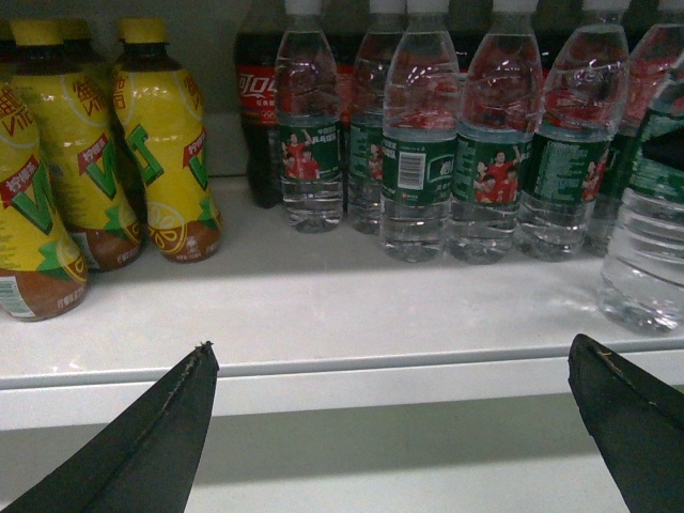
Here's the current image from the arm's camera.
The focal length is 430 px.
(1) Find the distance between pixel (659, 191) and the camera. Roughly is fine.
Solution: approximately 10 in
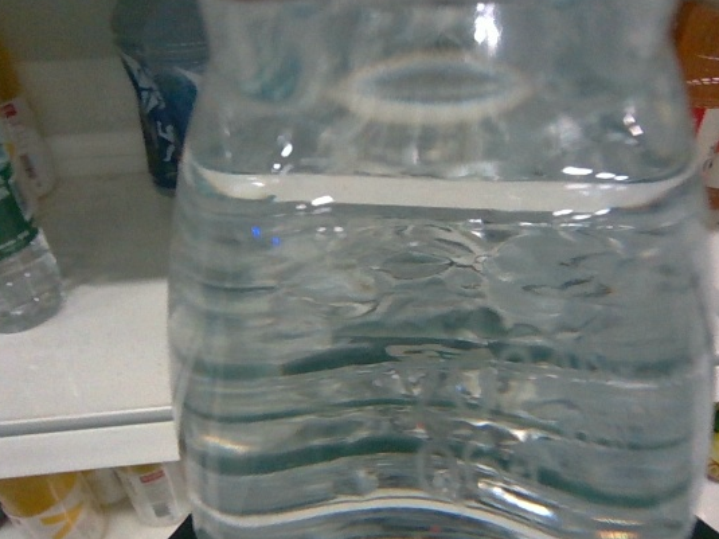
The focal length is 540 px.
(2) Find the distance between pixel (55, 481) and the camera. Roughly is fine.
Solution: approximately 19 in
